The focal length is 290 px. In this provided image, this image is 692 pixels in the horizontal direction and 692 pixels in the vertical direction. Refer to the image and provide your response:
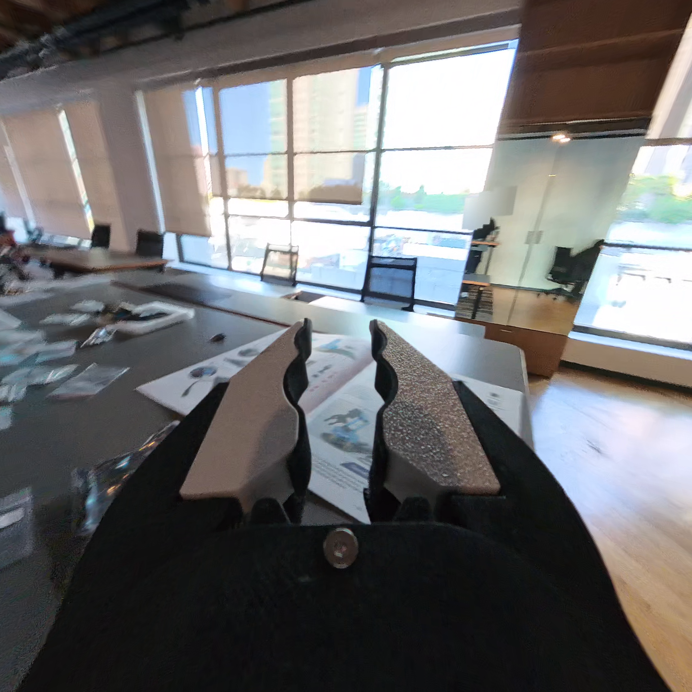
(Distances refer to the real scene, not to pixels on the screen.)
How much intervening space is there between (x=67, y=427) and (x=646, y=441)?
2826 mm

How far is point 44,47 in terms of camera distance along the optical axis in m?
3.561

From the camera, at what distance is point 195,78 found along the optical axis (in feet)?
12.331

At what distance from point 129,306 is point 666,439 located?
3007 mm

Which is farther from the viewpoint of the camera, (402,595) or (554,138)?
(554,138)

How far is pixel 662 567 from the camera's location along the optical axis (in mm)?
1176

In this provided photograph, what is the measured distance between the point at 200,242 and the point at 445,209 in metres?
3.901

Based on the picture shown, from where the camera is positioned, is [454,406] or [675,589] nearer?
[454,406]

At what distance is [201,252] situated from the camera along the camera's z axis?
494.0cm

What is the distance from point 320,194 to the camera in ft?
12.226

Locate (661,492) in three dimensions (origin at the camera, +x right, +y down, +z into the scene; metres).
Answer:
(1.658, 0.771, 1.527)

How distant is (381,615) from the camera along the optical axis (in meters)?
0.043

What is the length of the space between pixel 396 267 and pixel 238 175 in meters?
3.105

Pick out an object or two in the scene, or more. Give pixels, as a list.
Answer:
- white printed leaflet (209, 378)

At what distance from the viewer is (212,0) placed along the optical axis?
2.845 metres

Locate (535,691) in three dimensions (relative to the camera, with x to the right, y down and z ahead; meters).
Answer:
(0.024, 0.044, 0.037)

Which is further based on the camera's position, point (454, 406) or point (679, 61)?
point (679, 61)

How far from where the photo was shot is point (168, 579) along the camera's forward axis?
0.153 feet
